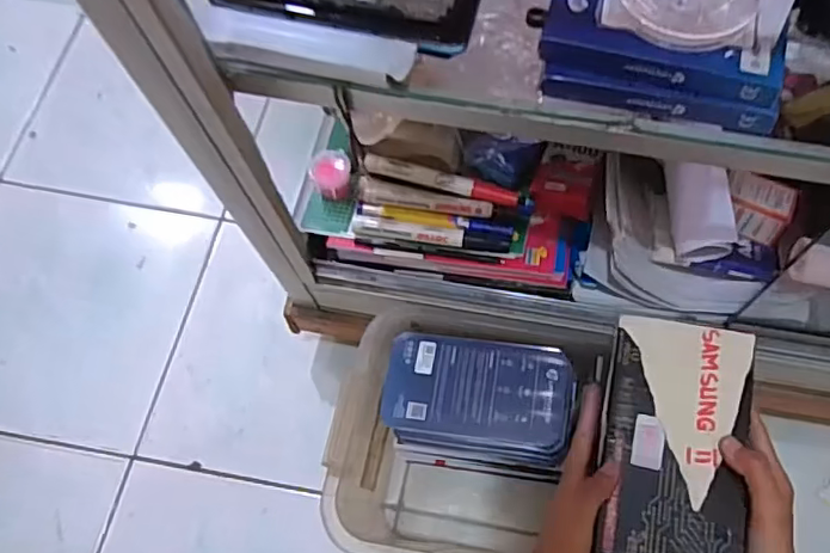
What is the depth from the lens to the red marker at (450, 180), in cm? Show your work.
Edges: (363, 161), (520, 202)
Physical size parallel to the image plane ~ 15.0 cm
Apparent size = sqrt((520 - 363)**2 + (202 - 161)**2) = 162 px
Focal length ~ 660 px
Depth = focal length * physical size / apparent size = 660 * 15.0 / 162 = 61.1 cm
